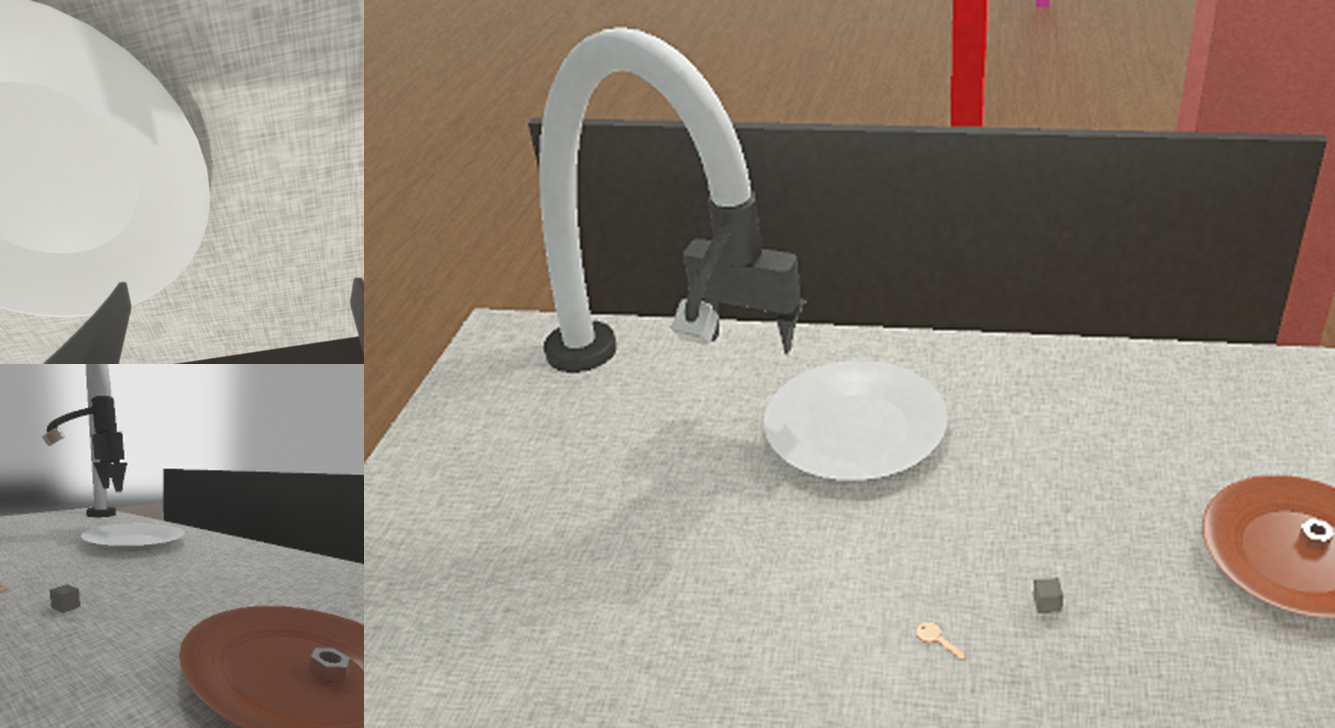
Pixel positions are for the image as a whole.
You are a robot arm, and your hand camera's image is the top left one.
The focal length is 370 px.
the plate near (84, 168) side-to-side offset relative to the gripper: left: 0.092m
the plate near (84, 168) vertical offset from gripper line, gripper frame: up: 0.008m
the plate near (84, 168) forward offset from the gripper tips along the gripper's pointing direction: 0.093m
